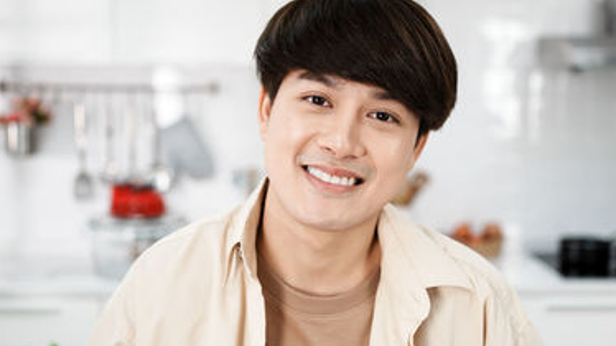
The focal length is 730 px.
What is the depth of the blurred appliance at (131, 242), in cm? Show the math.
Edge pixels: (88, 223), (186, 221)
Physical span ≈ 39.0 cm
Span in the image = √((186 − 88)² + (223 − 221)²) = 98 px
Distance = focal length × physical span ÷ span in the image = 730 × 39.0 ÷ 98 = 290.5 cm
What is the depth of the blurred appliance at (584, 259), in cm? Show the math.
Edge pixels: (557, 256), (610, 256)
Physical span ≈ 21.6 cm
Span in the image = 610 − 557 = 53 px
Distance = focal length × physical span ÷ span in the image = 730 × 21.6 ÷ 53 = 297.5 cm
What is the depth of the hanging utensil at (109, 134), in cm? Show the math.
Edge pixels: (111, 96), (108, 184)
Physical span ≈ 40.0 cm
Span in the image = √((111 − 108)² + (184 − 96)²) = 88 px
Distance = focal length × physical span ÷ span in the image = 730 × 40.0 ÷ 88 = 331.8 cm
